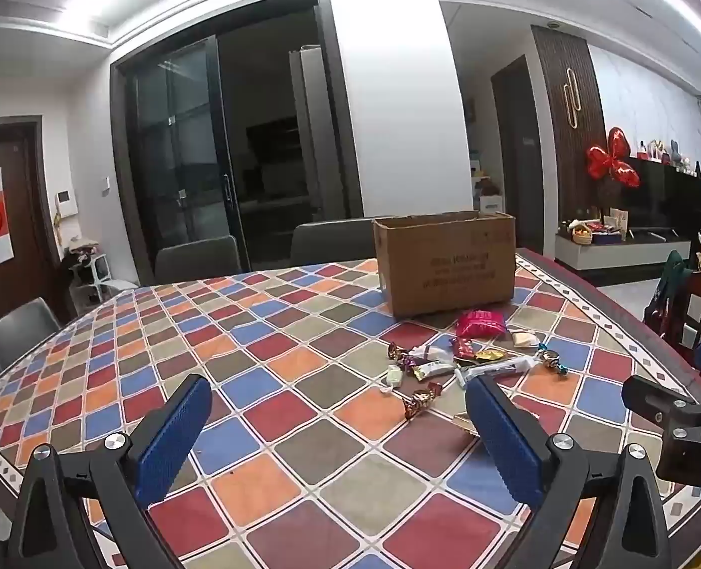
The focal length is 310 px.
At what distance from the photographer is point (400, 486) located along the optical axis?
0.217 m

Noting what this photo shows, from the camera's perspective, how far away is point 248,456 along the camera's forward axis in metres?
0.262

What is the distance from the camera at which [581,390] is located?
0.875ft

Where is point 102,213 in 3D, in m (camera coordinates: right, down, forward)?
(-1.715, -0.505, 1.592)

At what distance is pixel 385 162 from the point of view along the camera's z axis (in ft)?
4.774

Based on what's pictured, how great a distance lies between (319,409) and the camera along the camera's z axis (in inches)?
12.82

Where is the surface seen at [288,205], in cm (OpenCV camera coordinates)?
(-57.8, -75.2, 280.6)

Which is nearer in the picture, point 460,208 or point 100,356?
point 100,356

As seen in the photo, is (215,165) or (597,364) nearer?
(597,364)

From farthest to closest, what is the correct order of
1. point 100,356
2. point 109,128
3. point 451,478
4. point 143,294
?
1. point 109,128
2. point 143,294
3. point 100,356
4. point 451,478

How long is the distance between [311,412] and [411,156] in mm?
1411

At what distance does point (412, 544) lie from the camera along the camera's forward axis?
6.40 inches

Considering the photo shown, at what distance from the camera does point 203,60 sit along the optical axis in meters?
1.347

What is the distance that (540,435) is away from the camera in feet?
0.218

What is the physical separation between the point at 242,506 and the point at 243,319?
0.420 metres

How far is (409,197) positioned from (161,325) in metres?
1.285

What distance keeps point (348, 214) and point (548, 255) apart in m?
2.022

